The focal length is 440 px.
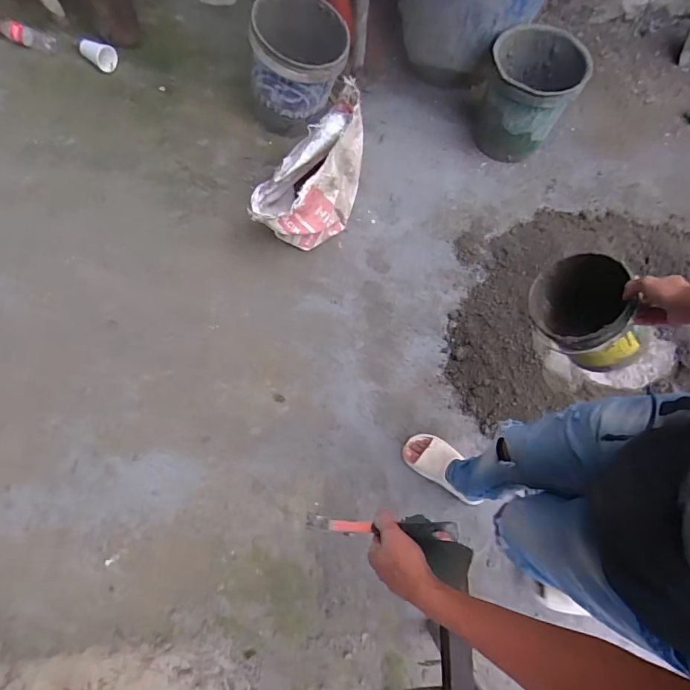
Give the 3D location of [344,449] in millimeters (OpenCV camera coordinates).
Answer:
(-1, 308, 1298)

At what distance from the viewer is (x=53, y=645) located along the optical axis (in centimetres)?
100.2

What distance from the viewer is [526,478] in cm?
82.0

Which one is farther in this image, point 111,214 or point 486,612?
point 111,214

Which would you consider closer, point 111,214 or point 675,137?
point 111,214

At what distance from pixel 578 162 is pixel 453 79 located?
549mm

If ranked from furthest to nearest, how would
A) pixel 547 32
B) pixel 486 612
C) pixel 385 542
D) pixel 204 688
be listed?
1. pixel 547 32
2. pixel 204 688
3. pixel 385 542
4. pixel 486 612

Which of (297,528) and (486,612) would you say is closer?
(486,612)

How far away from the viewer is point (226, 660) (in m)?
1.108

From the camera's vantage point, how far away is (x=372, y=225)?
1.498 meters

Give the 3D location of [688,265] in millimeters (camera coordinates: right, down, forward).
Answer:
(1009, -235, 1293)

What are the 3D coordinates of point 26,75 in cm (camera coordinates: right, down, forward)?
(-100.8, -85.2, 139.0)

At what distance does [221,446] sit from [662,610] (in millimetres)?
1032

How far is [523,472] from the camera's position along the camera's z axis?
0.808m

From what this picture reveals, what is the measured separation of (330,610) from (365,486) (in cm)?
33.0

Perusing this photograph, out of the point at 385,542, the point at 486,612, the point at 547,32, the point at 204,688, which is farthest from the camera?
the point at 547,32

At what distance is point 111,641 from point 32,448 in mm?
505

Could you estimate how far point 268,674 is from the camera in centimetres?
111.8

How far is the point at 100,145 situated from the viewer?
1397 millimetres

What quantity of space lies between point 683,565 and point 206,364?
1123 millimetres

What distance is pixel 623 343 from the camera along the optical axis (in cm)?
79.6

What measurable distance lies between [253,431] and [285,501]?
21.4 centimetres

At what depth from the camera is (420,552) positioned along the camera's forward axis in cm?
50.4
